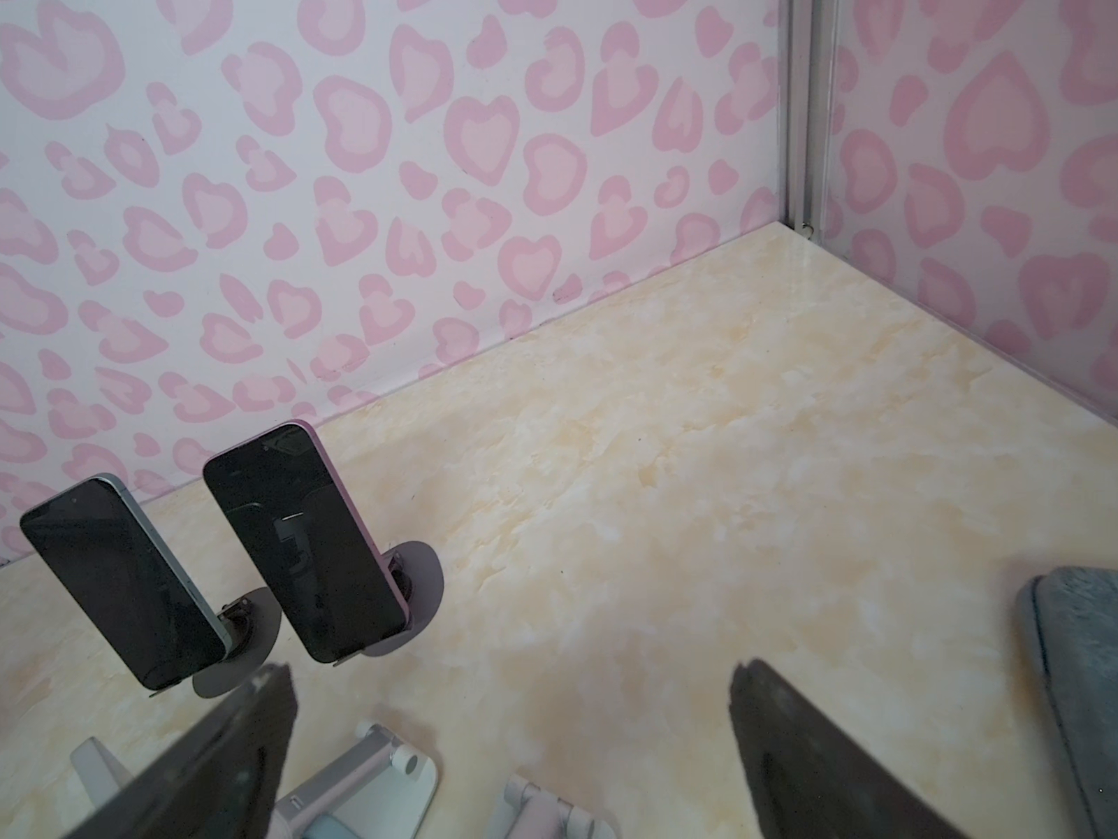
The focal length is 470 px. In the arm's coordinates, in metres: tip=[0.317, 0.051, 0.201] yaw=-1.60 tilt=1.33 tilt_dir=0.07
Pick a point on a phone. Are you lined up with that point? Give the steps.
Phone: at (90, 531)
Spot straight below the gripper: below the image
Offset right in the image: about -0.312 m
Offset up in the image: about 0.152 m
Image right, in the arm's axes = (cos(yaw), sin(yaw)) = (cos(-1.60), sin(-1.60)) = (-0.029, -1.000)
Image up, in the arm's axes = (-sin(yaw), cos(yaw)) = (1.000, -0.029)
Move = offset right * image right + offset up * image up = -0.312 * (-0.029, -1.000) + 0.152 * (1.000, -0.029) = (0.161, 0.308) m
Target = tip + move = (0.317, 0.051) + (0.161, 0.308) = (0.478, 0.359) m
Length of the move = sqrt(0.161^2 + 0.308^2) = 0.348 m
Lined up (within 0.02 m)? 0.348 >= 0.02, so no
